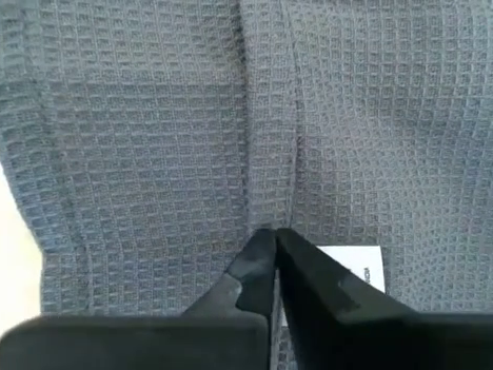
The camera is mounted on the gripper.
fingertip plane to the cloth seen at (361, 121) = 0.8 inches.
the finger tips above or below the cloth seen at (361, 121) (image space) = Below.
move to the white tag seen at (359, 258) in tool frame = 1.1 inches right, 0.3 inches down, 0.1 inches forward.
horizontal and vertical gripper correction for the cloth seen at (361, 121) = 1.2 inches right, 1.4 inches up.
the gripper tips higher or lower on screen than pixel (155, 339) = Higher.
